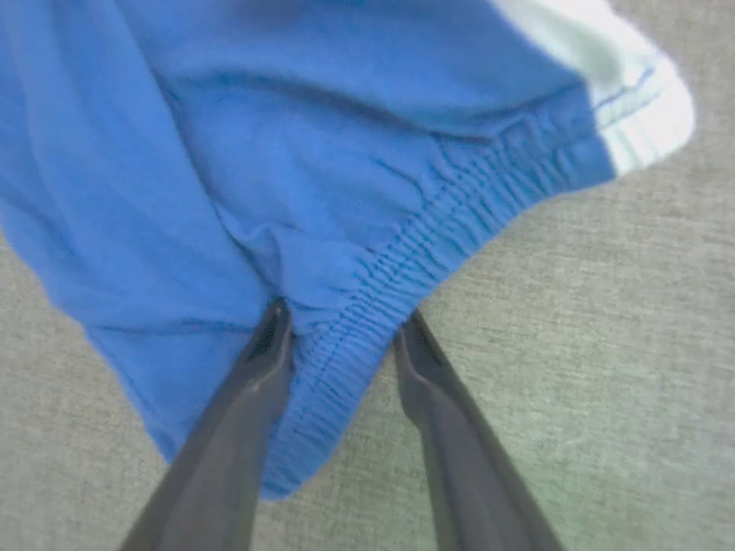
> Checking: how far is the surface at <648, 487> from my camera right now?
I'd say 93 mm.
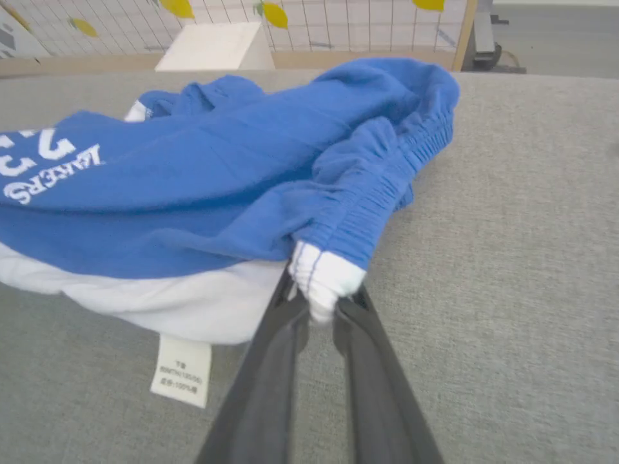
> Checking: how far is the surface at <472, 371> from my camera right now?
I'd say 161 mm.
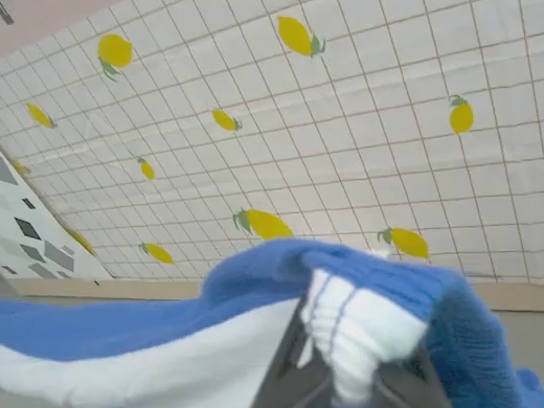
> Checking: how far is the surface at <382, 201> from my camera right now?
I'd say 774 mm.
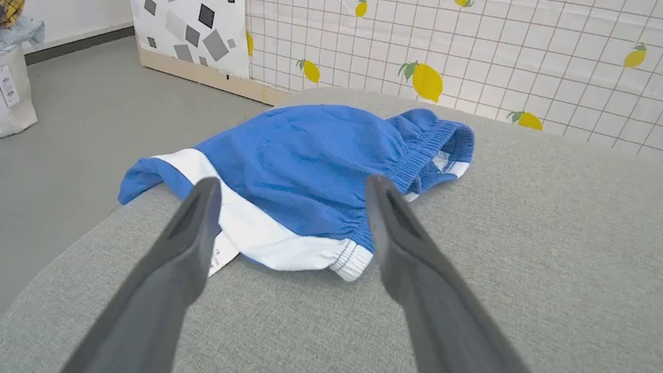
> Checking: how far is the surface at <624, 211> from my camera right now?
I'd say 347 mm.
